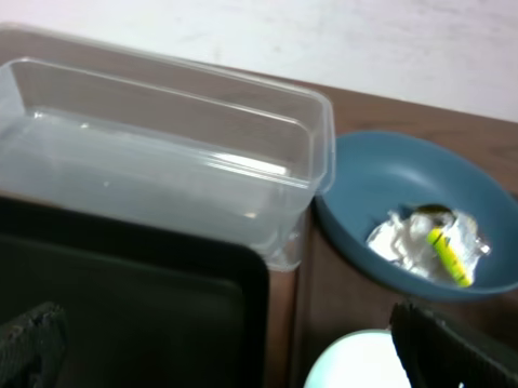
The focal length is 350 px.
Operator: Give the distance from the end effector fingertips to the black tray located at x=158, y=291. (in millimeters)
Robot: The separation between the fingertips and the black tray located at x=158, y=291 measures 192 millimeters.
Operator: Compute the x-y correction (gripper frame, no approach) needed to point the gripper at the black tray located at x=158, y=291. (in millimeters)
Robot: The in-plane displacement from the gripper axis to the black tray located at x=158, y=291 amounts to 54 millimeters left and 116 millimeters down.
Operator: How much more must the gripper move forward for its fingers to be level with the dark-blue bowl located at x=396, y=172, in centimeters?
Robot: Along the gripper's pointing direction, the dark-blue bowl located at x=396, y=172 lies ahead of the fingertips by 30.2 centimeters.
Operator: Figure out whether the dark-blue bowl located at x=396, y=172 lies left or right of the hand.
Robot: To center on the dark-blue bowl located at x=396, y=172, the arm must translate right.
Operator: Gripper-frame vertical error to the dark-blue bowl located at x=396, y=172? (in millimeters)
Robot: For the arm to point straight at the dark-blue bowl located at x=396, y=172, its up/down shift in the gripper's own frame is 81 millimeters down.
